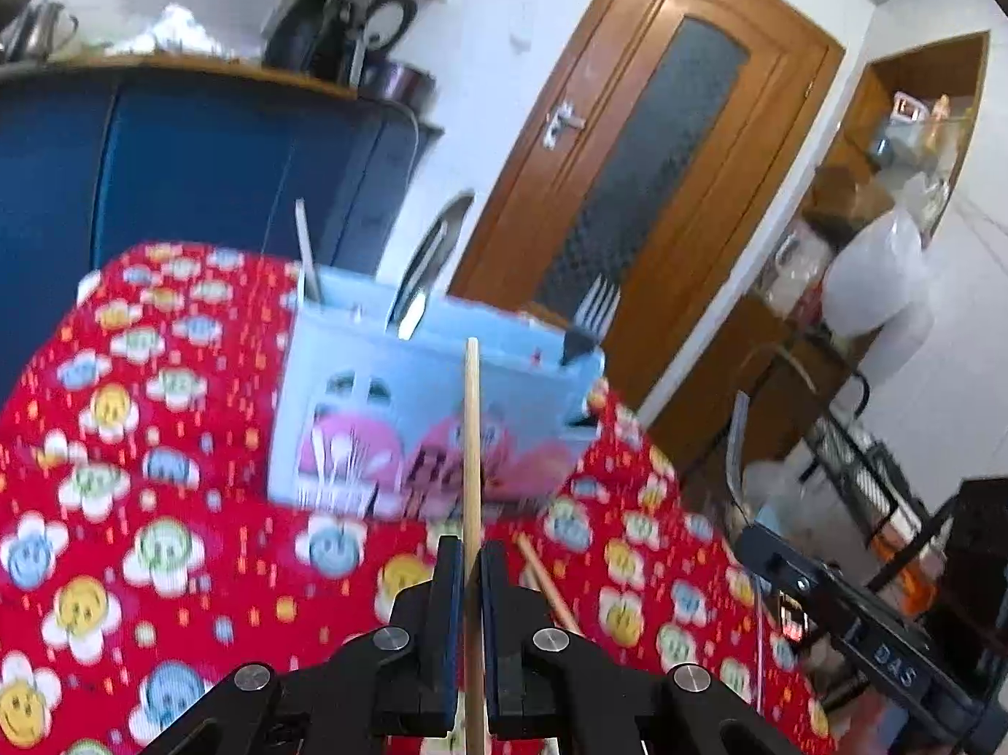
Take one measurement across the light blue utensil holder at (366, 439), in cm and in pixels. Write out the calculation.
Real size ≈ 12.8 cm
Edge pixels: (419, 518), (456, 300)
Apparent size = √((456 − 419)² + (518 − 300)²) = 221 px
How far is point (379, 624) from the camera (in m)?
0.193
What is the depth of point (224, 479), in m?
0.232
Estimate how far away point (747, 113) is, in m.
1.025
